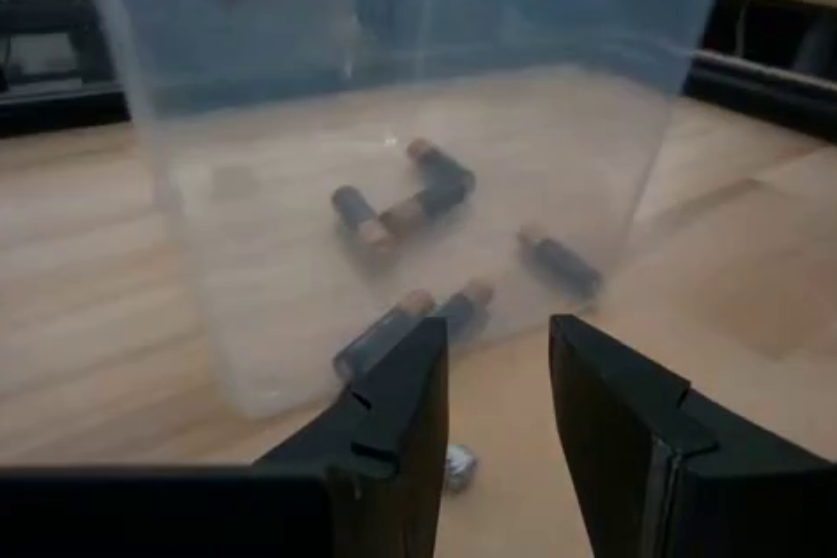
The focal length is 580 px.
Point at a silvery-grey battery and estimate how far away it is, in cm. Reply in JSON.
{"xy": [460, 463], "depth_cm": 15.3}
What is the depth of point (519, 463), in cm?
16.0
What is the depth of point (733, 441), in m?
0.061
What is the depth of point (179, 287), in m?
0.218
